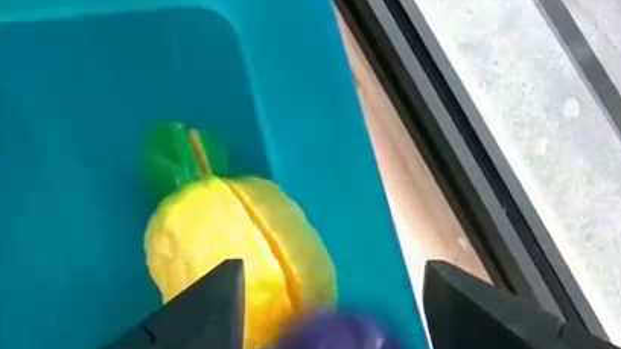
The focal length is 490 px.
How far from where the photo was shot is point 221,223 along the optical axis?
0.392ft

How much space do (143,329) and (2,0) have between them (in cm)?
14.2

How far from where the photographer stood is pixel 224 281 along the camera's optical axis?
9.1 cm

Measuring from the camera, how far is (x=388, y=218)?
4.67 inches

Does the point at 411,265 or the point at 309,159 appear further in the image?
the point at 411,265

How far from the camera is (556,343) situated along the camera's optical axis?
6.8cm

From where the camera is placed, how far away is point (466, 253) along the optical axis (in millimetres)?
195

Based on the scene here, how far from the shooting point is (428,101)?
0.185 m

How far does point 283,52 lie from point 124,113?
0.063 metres

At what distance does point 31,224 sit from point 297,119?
0.300ft

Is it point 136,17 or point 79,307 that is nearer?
point 79,307

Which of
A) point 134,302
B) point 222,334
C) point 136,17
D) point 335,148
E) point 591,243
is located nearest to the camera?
point 222,334

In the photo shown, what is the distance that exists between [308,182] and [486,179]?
0.074 metres

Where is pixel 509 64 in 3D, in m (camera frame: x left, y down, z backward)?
(-0.517, -0.284, -1.312)

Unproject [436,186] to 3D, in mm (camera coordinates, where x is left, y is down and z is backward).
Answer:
(-50, 5, -197)

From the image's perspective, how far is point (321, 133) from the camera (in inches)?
5.51

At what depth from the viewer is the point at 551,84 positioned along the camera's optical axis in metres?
1.336

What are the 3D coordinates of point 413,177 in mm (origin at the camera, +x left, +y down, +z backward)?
(-40, 1, -195)

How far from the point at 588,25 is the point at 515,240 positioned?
1.502 metres

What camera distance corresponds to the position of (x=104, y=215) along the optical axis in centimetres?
16.3

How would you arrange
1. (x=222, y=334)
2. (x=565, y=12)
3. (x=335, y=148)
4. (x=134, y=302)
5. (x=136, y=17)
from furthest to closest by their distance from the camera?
(x=565, y=12)
(x=136, y=17)
(x=134, y=302)
(x=335, y=148)
(x=222, y=334)

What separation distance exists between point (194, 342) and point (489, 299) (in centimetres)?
5.0
